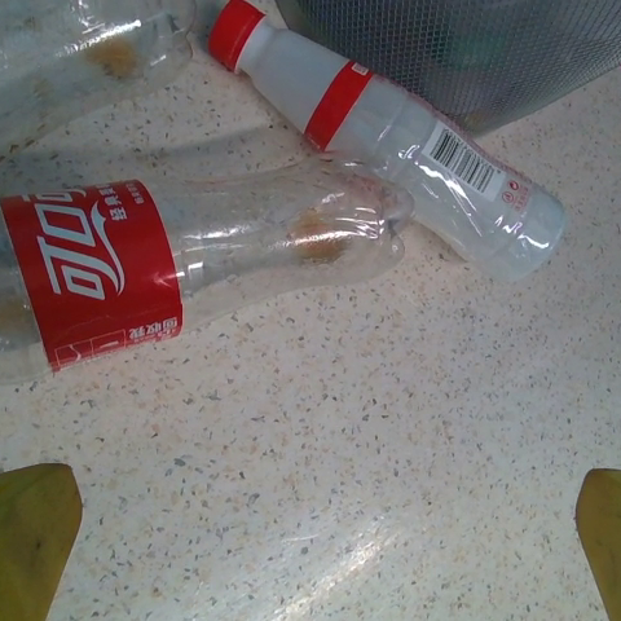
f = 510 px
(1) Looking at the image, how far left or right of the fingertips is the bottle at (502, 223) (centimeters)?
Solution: Around 8.7 centimeters to the right.
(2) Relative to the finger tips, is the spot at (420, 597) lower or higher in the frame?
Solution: The spot at (420, 597) is lower in the frame.
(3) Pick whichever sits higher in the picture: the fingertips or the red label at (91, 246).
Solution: The red label at (91, 246) is higher in the picture.
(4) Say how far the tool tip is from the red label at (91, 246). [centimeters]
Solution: I estimate 11.1 centimeters.
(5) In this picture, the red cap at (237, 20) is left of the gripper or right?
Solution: Should be left.
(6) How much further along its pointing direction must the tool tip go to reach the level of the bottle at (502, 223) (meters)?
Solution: 0.179 meters.
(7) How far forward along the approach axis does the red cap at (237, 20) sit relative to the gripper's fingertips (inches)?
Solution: 8.0 inches along the approach axis.
